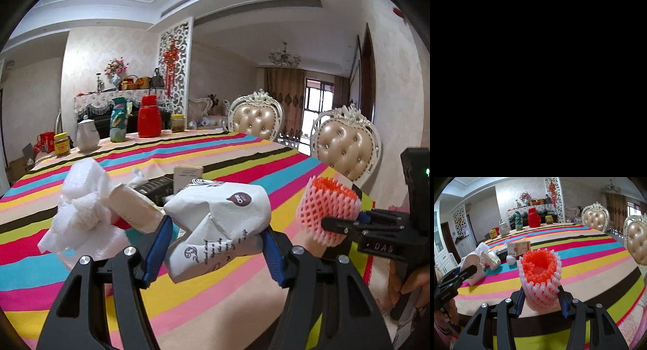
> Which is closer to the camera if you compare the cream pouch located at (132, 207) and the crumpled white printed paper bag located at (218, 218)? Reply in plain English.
Measured from the camera, the closer of the cream pouch located at (132, 207) and the crumpled white printed paper bag located at (218, 218) is the crumpled white printed paper bag.
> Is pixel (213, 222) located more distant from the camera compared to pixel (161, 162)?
no
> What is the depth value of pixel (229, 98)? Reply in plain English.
Pixel (229, 98) is at a depth of 172.8 inches.
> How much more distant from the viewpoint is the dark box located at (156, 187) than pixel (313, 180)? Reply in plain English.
Along the optical axis, the dark box located at (156, 187) is offset behind pixel (313, 180) by 4.2 inches.
